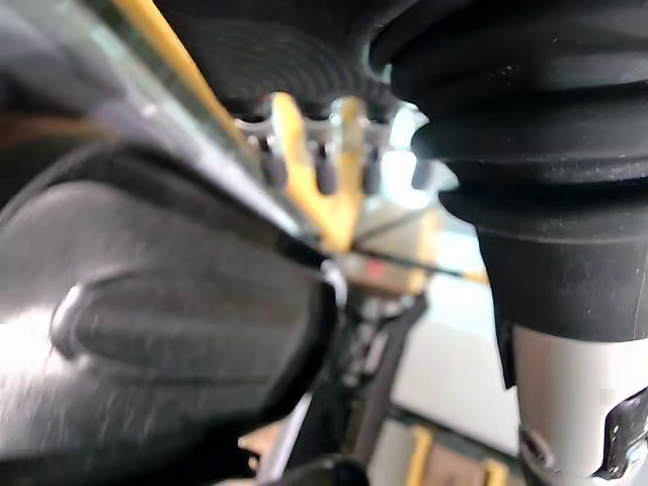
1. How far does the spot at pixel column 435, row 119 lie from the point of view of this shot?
approx. 6.3 centimeters
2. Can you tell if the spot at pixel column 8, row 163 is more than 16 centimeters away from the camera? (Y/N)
N
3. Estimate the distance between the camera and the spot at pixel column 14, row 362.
approx. 11.5 centimeters
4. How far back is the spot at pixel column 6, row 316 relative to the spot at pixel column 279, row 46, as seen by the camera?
approx. 3.8 centimeters
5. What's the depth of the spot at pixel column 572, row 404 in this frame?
approx. 6.9 centimeters
